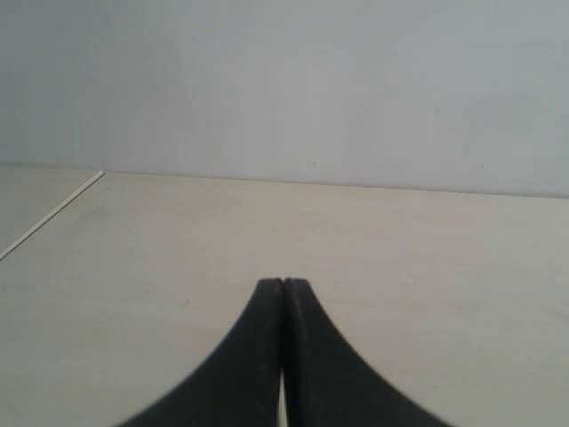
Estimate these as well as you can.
Q1. Which of these two is further from the camera: the table seen at (427, 268), the spot at (255, 180)?
A1. The spot at (255, 180).

Q2. Which one is closer up, the spot at (409, 38) or the spot at (379, 365)?
A2. The spot at (379, 365).

Q3. How far from the camera would you say the spot at (354, 127) is?
A3. 64.9 cm.

Q4. Say which is nearer to the lens: the spot at (56, 285) or the spot at (507, 54).
A4. The spot at (56, 285).

Q5. Judging from the image, how far is the spot at (379, 365) from the table seen at (427, 268)?
A5. 16.2 cm.

